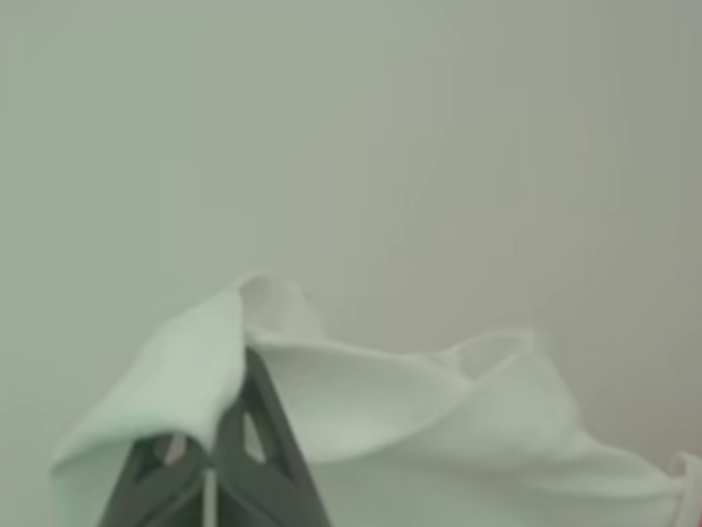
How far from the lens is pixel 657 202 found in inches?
14.64

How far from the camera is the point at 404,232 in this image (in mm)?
334

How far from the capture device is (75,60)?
27.8cm

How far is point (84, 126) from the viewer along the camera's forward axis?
0.918 ft

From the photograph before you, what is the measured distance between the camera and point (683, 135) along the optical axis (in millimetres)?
373

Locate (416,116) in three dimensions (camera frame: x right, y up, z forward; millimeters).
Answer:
(26, 62, 331)

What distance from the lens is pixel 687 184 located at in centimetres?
37.5

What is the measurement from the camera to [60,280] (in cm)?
27.8

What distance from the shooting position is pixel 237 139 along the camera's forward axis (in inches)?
11.96

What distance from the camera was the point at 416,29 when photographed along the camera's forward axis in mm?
328

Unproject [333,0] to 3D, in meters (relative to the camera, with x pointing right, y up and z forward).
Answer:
(-0.009, 0.106, 0.315)

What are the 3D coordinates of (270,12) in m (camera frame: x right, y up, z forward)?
(-0.033, 0.100, 0.306)
